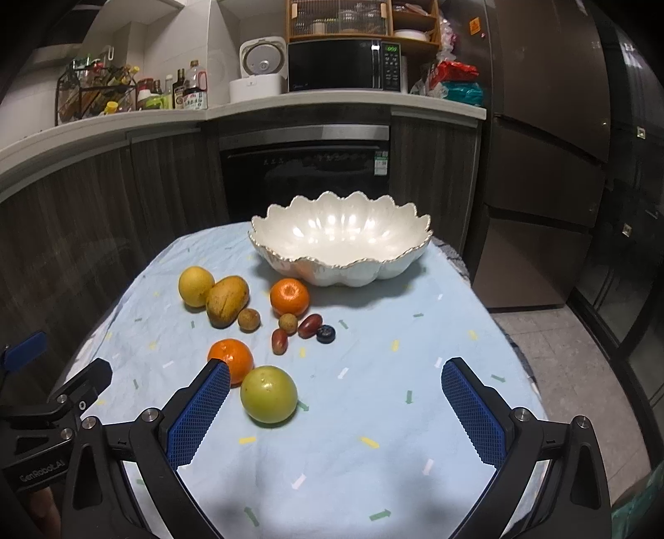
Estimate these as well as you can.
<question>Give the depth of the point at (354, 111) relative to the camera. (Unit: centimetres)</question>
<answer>68</answer>
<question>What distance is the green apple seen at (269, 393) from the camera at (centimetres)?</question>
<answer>17</answer>
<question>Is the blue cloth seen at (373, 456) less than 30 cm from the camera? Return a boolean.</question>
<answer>True</answer>
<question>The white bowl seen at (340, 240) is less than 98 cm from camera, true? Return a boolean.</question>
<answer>True</answer>
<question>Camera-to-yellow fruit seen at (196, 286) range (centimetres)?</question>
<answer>29</answer>
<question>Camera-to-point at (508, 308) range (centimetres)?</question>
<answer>97</answer>
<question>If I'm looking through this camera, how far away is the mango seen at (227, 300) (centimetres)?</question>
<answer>29</answer>
